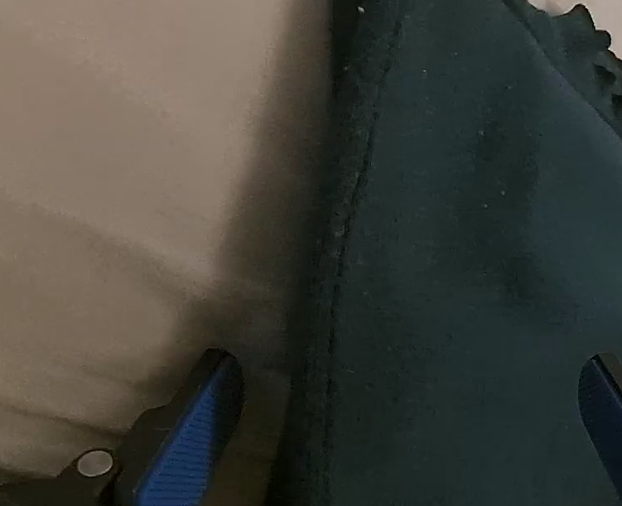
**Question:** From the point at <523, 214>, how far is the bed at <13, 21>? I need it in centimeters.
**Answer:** 17.8 centimeters

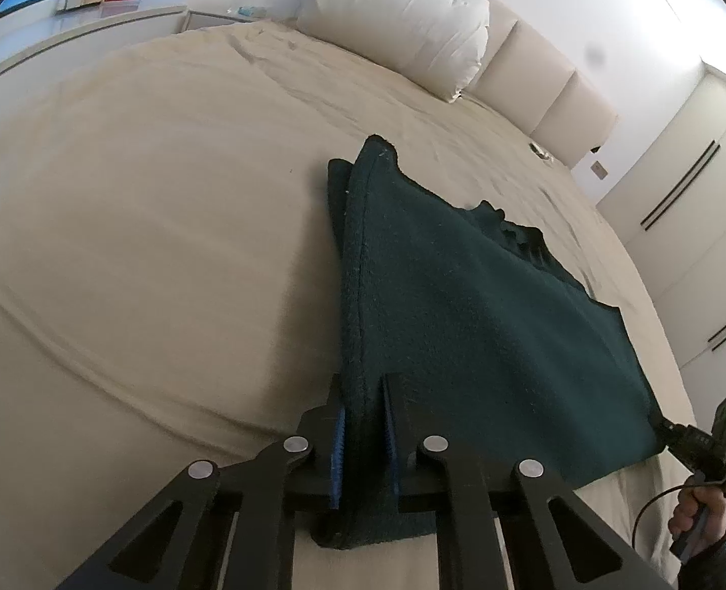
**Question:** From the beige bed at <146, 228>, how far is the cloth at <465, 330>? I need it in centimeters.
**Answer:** 19.5 centimeters

